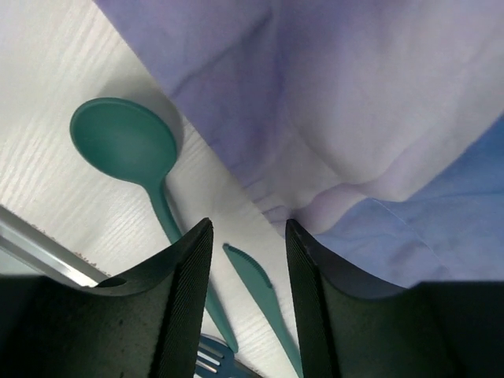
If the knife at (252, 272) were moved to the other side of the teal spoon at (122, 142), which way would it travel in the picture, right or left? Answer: left
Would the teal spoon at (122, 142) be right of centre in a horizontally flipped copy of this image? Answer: yes
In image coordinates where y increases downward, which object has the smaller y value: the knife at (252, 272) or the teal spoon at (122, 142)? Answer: the teal spoon
